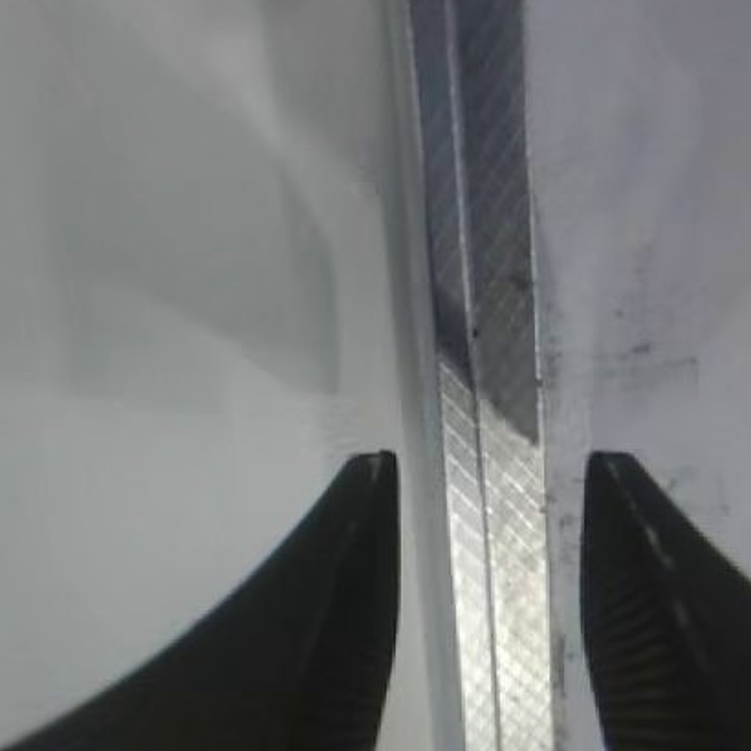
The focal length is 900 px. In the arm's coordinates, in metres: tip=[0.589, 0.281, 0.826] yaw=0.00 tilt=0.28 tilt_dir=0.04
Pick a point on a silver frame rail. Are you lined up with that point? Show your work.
Silver frame rail: pixel (486, 328)
Where the gripper would land: (459, 449)
Error right in the picture ≈ 0.004 m
Error up in the picture ≈ 0.019 m
Picture right, in the arm's axes = (cos(yaw), sin(yaw)) = (cos(0.00), sin(0.00)) = (1.000, 0.000)
Picture up, in the arm's axes = (-sin(yaw), cos(yaw)) = (0.000, 1.000)
Move = error right × picture right + error up × picture up = 0.004 × (1.000, 0.000) + 0.019 × (0.000, 1.000) = (0.004, 0.019) m
Target = tip + move = (0.589, 0.281) + (0.004, 0.019) = (0.593, 0.300) m
Length of the move = √(0.004² + 0.019²) = 0.019 m
Lined up (within 0.02 m)? 0.019 < 0.02, so yes
